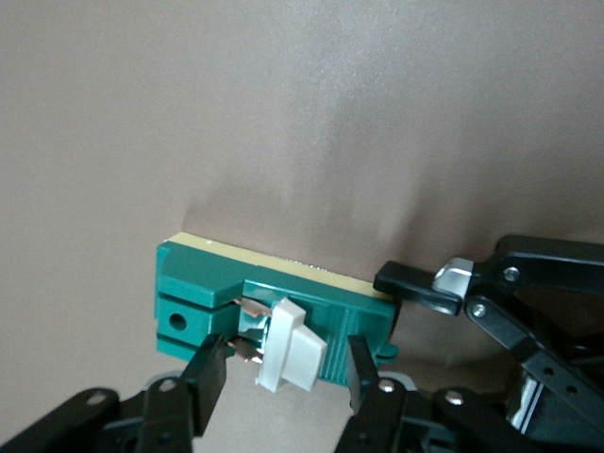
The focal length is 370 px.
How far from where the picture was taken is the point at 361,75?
15.8 centimetres

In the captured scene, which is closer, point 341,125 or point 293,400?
point 341,125

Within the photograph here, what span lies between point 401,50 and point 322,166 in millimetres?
59

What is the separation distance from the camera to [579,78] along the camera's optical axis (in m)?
0.139

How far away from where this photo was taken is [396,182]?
166 mm

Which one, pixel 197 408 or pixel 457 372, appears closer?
pixel 197 408

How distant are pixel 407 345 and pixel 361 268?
0.047 m

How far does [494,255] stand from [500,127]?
2.07 inches

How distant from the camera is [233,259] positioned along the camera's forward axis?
0.179m

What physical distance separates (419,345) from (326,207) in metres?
0.085

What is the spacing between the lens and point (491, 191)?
0.157 metres

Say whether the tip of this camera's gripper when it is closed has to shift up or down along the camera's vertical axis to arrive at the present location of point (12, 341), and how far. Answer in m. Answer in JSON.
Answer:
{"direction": "down", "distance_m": 0.022}

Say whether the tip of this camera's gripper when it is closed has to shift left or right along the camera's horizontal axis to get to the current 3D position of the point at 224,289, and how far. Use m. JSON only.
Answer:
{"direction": "left", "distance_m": 0.023}

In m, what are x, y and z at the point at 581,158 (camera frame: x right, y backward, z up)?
(0.111, -0.145, 0.028)

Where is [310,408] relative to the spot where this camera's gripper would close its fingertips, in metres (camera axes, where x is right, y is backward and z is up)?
(0.014, -0.046, -0.044)

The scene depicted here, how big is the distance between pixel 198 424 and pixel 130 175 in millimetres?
136

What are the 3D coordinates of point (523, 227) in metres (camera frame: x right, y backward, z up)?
(0.095, -0.157, 0.000)

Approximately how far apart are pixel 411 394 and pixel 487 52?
0.132 metres

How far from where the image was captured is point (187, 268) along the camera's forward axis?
16.5 cm

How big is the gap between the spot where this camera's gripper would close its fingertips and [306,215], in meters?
0.069

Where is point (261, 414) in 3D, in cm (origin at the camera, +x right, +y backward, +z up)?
(-2.6, -22.0, -11.3)

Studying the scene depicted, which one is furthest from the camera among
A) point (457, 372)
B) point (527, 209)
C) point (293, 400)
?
point (293, 400)

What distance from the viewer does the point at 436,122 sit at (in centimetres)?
15.5

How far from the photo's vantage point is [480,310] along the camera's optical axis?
14.1cm

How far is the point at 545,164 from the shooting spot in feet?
0.488

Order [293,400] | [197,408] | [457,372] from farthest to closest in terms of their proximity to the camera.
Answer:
[293,400] → [457,372] → [197,408]

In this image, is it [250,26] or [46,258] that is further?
[46,258]
